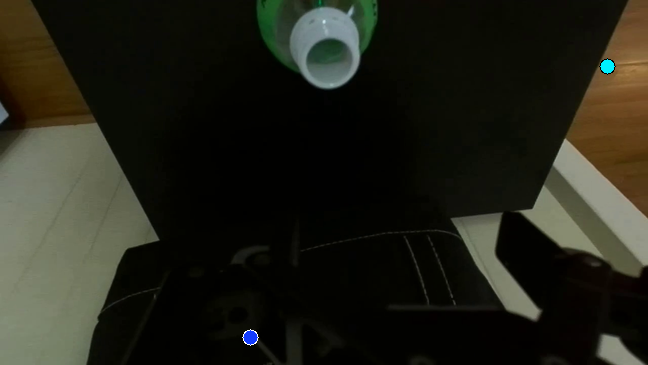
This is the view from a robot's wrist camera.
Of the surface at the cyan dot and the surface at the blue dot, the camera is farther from the surface at the cyan dot.
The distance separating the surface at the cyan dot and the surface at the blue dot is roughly 106.0 centimeters.
